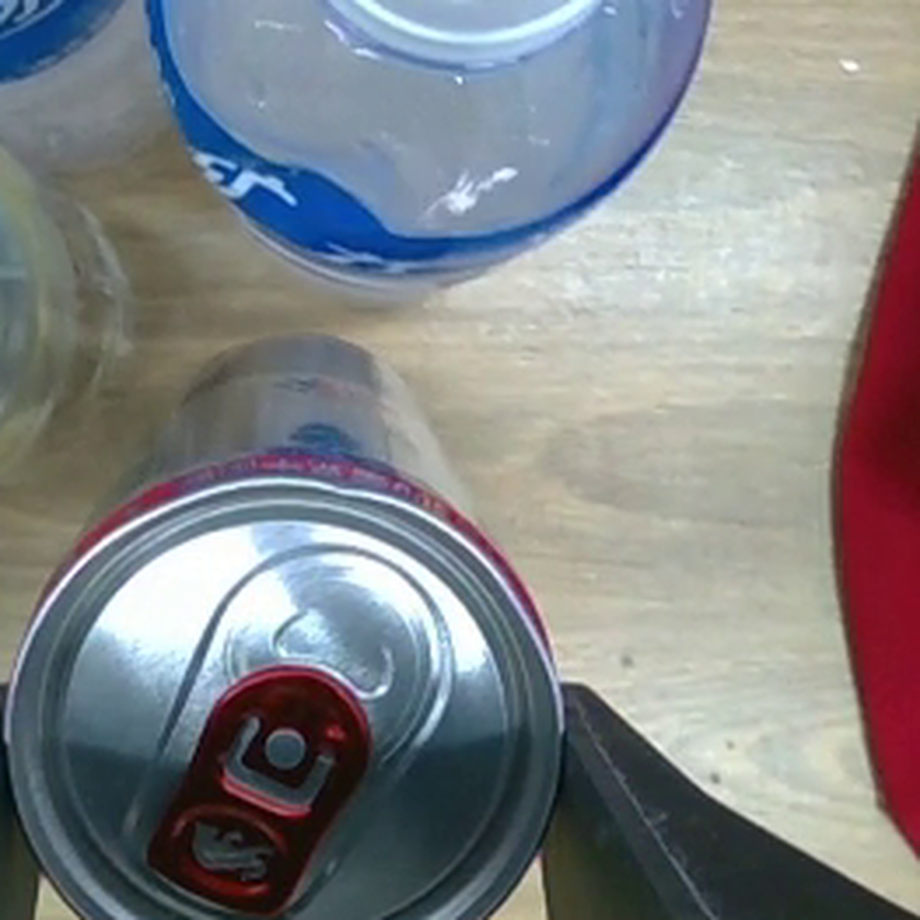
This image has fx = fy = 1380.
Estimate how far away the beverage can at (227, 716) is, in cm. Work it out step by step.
Real span ≈ 5.1 cm
Opposite edges: (26, 832), (502, 558)
Span in the image = √((502 − 26)² + (832 − 558)²) = 549 px
Depth = focal length × real span / span in the image = 1380 × 5.1 / 549 = 12.8 cm
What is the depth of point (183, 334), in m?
0.308
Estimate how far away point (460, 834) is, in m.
0.130
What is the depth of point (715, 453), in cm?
31.4
